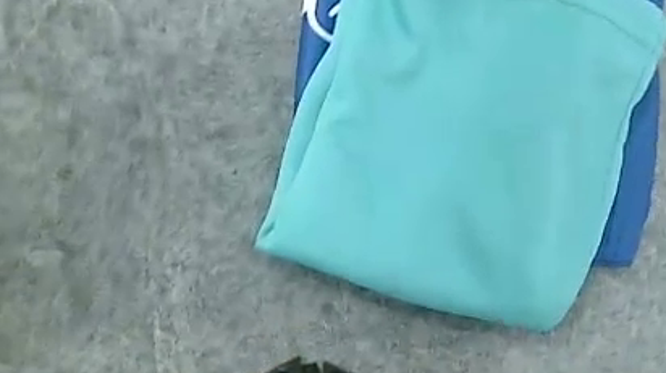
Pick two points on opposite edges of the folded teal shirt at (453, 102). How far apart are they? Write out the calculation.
Real size ~ 14.0 cm
Opposite edges: (323, 60), (621, 157)
Size in the image = sqrt((621 - 323)**2 + (157 - 60)**2) = 313 px
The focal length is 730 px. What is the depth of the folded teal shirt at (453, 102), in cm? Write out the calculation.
Depth = focal length * real size / size in the image = 730 * 14.0 / 313 = 32.7 cm
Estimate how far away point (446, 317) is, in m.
0.336
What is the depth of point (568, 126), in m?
0.321
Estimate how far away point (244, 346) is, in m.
0.302
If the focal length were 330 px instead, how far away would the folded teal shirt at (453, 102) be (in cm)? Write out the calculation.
Depth = focal length * real size / size in the image = 330 * 14.0 / 313 = 14.8 cm
